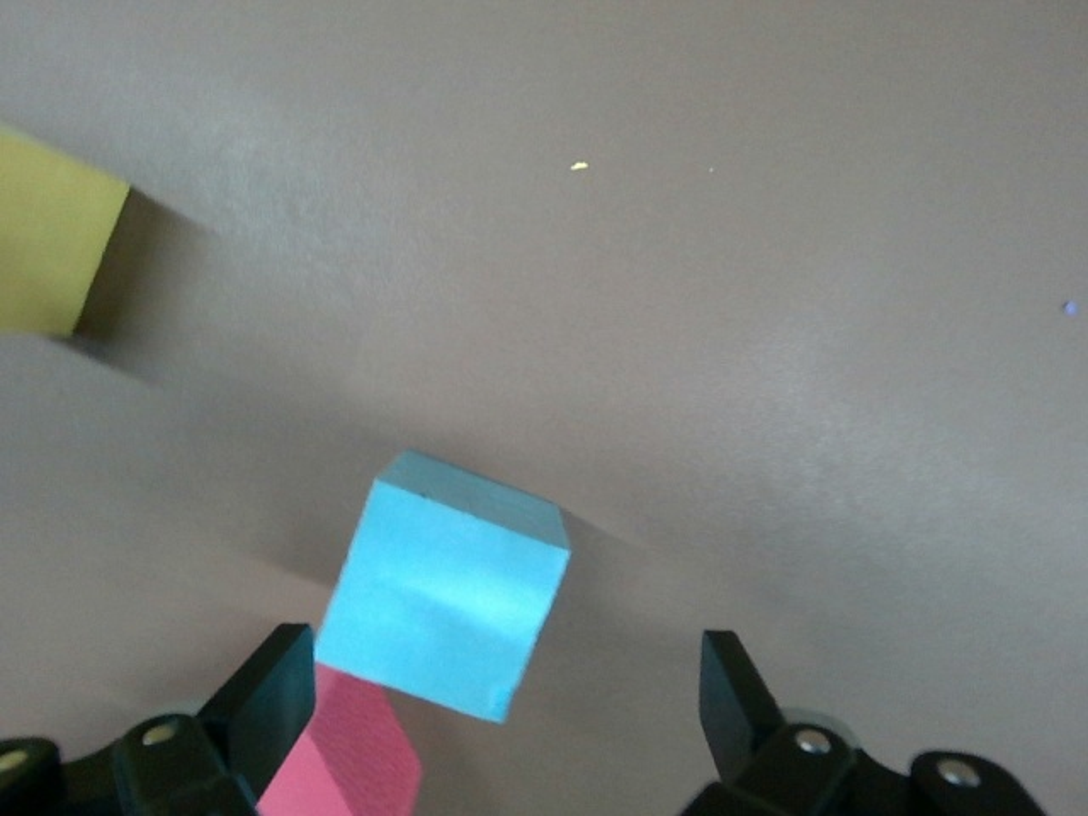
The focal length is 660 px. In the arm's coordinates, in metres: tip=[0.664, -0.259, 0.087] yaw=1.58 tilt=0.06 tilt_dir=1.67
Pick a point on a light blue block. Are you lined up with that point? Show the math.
Light blue block: at (447, 585)
Going straight down, the gripper lands at: (508, 612)
Offset right in the picture ≈ -0.018 m
Offset up in the picture ≈ 0.009 m
Picture right, in the arm's axes = (cos(yaw), sin(yaw)) = (cos(1.58), sin(1.58)) = (-0.009, 1.000)
Picture up, in the arm's axes = (-sin(yaw), cos(yaw)) = (-1.000, -0.009)
Move = offset right * picture right + offset up * picture up = -0.018 * (-0.009, 1.000) + 0.009 * (-1.000, -0.009) = (-0.009, -0.018) m
Goal = tip + move = (0.664, -0.259) + (-0.009, -0.018) = (0.655, -0.277) m
Length of the move = sqrt((-0.009)^2 + (-0.018)^2) = 0.02012 m
Lined up (within 0.02 m)? 0.02012 >= 0.02, so no
